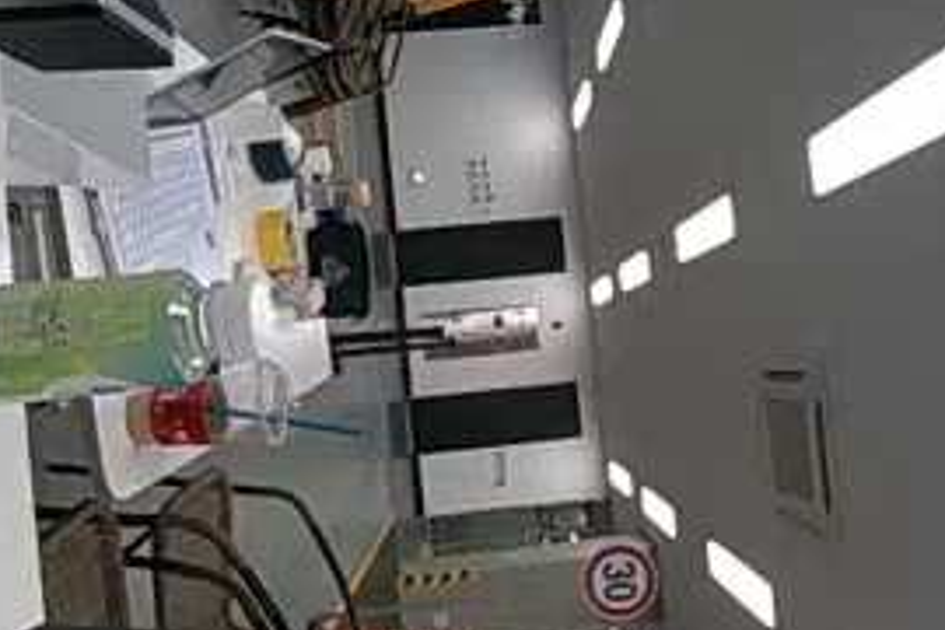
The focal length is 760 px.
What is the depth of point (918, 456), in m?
2.669
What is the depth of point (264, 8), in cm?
393.2
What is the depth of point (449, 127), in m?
7.509
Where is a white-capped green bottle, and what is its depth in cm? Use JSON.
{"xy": [33, 341], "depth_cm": 32.4}
